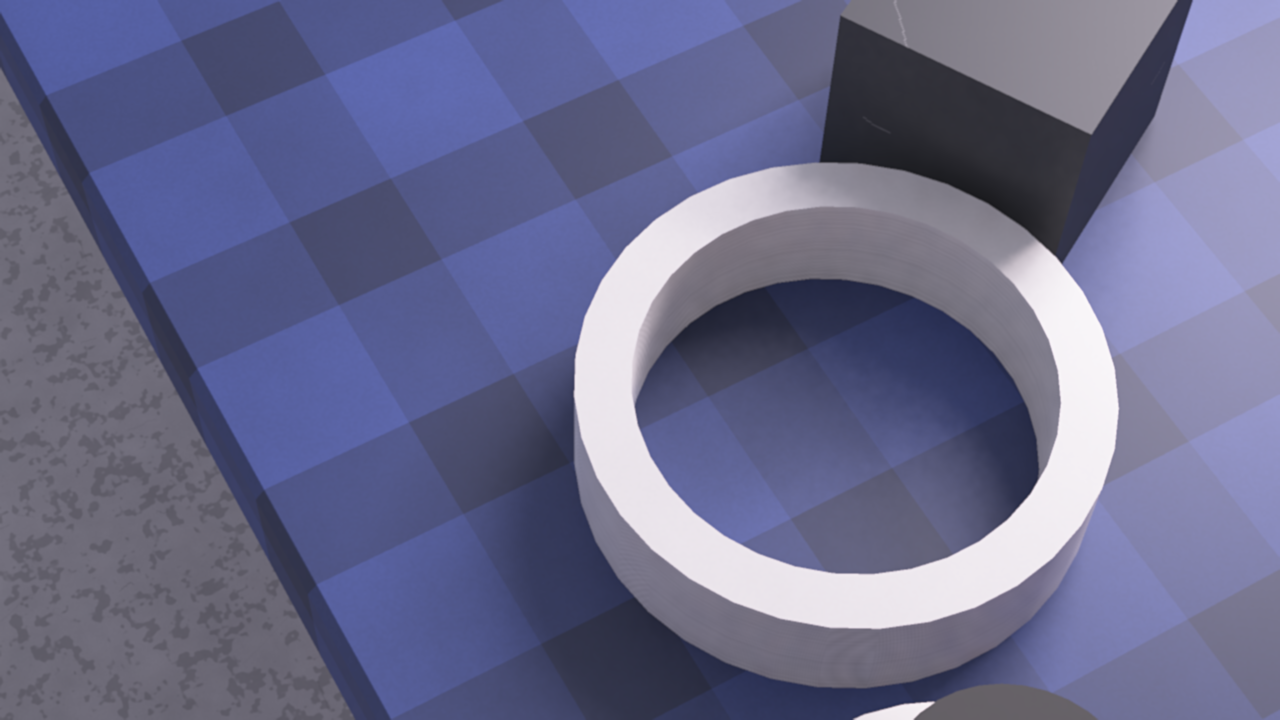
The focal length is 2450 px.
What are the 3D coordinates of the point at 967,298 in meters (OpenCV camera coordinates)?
(0.062, -0.012, 0.460)

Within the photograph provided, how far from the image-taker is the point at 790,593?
410mm

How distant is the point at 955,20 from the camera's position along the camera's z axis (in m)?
0.44

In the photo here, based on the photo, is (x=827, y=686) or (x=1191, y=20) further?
(x=1191, y=20)

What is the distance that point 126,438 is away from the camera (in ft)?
4.74

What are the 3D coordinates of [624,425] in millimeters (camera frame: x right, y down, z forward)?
(-3, 11, 426)

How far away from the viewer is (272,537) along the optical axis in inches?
17.64

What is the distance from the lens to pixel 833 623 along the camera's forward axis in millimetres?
407

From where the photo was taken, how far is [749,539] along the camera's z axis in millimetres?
442

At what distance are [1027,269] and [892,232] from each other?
0.088ft

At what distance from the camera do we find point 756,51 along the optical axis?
502 mm

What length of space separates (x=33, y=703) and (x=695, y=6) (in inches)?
37.46

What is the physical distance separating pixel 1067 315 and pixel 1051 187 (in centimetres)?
2.4

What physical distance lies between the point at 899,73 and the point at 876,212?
0.085 ft

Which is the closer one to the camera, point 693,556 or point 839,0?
point 693,556

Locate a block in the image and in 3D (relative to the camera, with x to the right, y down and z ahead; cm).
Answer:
[1003,98], at (6.5, -4.6, 43.5)

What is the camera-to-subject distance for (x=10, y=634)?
1375 mm

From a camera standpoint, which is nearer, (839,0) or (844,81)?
(844,81)
